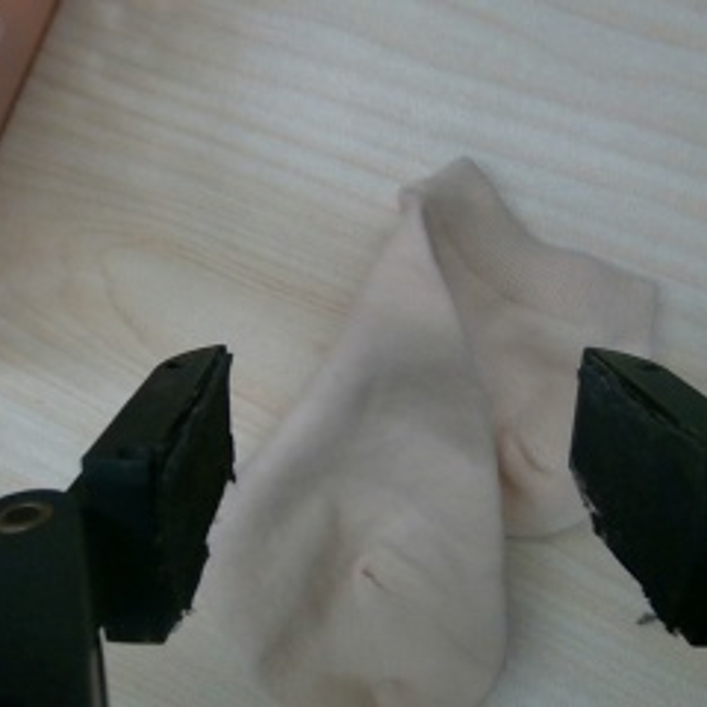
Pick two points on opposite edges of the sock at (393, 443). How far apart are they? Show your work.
Real size: about 7.6 cm
Endpoints: (303, 391), (553, 536)
Apparent size = sqrt((553 - 303)^2 + (536 - 391)^2) = 289 px
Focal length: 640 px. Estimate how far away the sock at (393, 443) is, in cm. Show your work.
Depth = focal length * real size / apparent size = 640 * 7.6 / 289 = 16.8 cm
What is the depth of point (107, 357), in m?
0.183
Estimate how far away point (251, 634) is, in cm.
17.6
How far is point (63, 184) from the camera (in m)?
0.186
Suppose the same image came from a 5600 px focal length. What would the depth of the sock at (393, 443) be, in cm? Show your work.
Depth = focal length * real size / apparent size = 5600 * 7.6 / 289 = 147.3 cm
